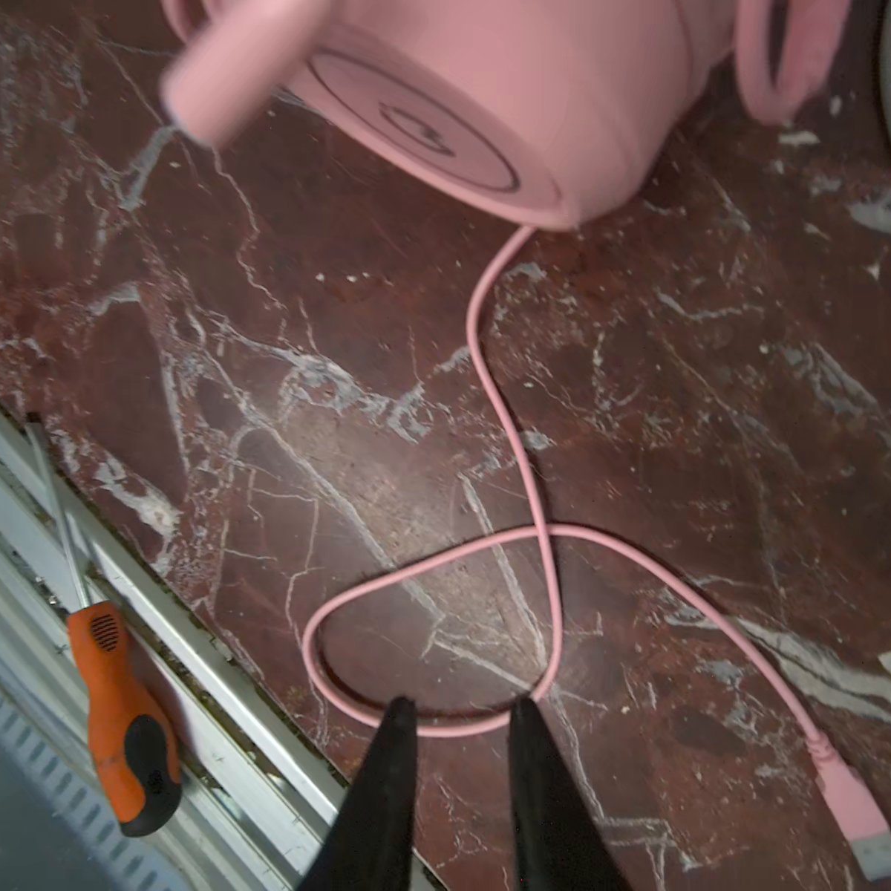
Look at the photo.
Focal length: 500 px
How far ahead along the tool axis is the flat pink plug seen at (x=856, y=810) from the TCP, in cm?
approx. 4.5 centimeters

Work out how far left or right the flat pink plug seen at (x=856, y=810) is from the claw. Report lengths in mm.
right by 150 millimeters

